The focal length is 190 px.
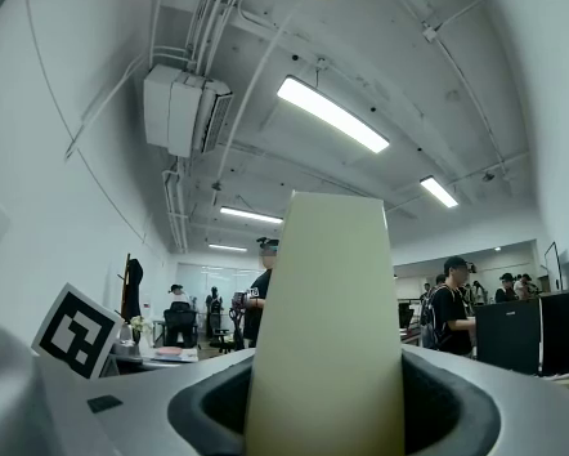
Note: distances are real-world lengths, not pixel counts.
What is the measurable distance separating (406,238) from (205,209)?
530.7 centimetres

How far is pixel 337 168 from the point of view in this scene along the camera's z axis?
3092 mm

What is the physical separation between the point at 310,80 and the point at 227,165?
2200mm

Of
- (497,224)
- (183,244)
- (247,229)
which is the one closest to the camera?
(497,224)

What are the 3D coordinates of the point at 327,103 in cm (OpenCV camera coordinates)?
(30.8, -103.1, 144.7)

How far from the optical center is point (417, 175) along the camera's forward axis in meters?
2.834

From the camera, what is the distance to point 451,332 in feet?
3.205

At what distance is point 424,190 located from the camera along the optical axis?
3.161 metres

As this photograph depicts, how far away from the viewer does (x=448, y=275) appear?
1.230 metres

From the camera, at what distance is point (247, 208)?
4.982 meters

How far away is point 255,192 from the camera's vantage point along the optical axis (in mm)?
4300

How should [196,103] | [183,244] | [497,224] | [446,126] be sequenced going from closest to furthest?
[196,103] < [446,126] < [497,224] < [183,244]

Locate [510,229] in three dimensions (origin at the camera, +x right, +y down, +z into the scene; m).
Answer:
(4.130, -0.086, 2.096)

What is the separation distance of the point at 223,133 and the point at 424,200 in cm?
386.7

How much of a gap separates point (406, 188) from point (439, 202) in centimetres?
106.2

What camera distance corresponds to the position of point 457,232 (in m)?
3.110

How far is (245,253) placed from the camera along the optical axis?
628.6 cm

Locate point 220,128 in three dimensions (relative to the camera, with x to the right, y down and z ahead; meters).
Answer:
(-0.683, -1.020, 1.946)

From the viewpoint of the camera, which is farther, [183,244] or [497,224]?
[183,244]

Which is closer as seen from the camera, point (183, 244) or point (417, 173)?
point (417, 173)

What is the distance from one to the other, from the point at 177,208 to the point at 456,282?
162.95 inches

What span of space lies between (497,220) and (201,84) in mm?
4961

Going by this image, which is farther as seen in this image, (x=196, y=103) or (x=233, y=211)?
(x=233, y=211)
